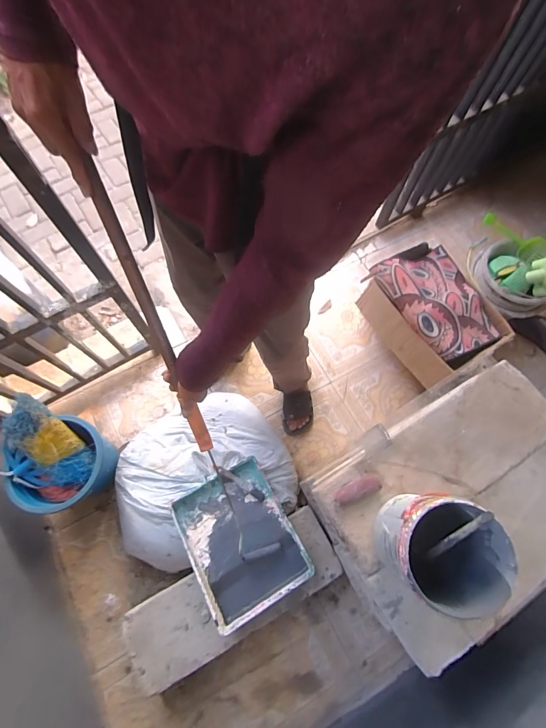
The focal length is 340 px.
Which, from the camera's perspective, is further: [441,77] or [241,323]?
[241,323]

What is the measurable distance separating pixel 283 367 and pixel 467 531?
1.632 ft

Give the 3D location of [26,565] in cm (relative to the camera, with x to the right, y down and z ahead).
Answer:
(-66.4, 54.4, 91.8)

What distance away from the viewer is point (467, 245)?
1514 millimetres

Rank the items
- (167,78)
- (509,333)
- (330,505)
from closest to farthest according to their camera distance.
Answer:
(167,78), (330,505), (509,333)

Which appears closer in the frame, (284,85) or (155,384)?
(284,85)

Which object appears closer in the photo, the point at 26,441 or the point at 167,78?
the point at 167,78

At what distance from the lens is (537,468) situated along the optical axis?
0.80 metres

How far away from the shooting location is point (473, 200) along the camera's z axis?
1645 mm

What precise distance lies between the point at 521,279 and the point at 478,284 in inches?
5.07

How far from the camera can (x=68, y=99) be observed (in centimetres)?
36.2

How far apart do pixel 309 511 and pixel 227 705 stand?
565 millimetres

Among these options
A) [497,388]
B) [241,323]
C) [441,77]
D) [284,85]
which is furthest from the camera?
[497,388]

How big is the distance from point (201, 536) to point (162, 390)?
53.1 centimetres

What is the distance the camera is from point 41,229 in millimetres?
1757

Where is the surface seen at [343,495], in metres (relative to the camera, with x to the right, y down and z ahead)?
(0.155, 0.289, 0.746)

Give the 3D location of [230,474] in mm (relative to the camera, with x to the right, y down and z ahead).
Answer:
(-128, 335, 1033)

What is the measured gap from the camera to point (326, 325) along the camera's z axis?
1.35 metres

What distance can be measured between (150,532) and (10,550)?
342 millimetres

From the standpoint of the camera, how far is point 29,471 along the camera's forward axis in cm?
93.6

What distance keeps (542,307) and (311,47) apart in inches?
54.38

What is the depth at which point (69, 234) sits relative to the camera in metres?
0.68

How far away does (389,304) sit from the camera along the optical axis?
3.811 feet
